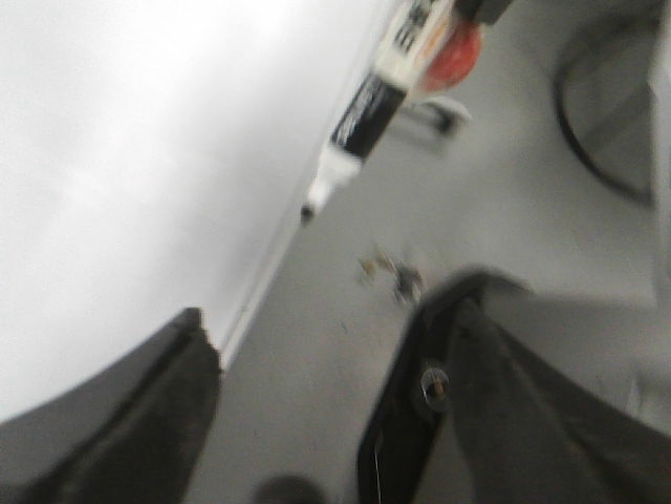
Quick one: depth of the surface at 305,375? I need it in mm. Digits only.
1069
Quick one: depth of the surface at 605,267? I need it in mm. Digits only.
1197
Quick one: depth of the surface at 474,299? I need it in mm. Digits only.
1053
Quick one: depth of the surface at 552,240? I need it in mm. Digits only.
1200
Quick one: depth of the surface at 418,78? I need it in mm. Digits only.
152
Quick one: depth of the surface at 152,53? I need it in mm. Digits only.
312
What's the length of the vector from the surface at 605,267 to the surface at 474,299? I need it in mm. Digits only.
373
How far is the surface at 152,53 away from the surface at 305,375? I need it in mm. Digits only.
861
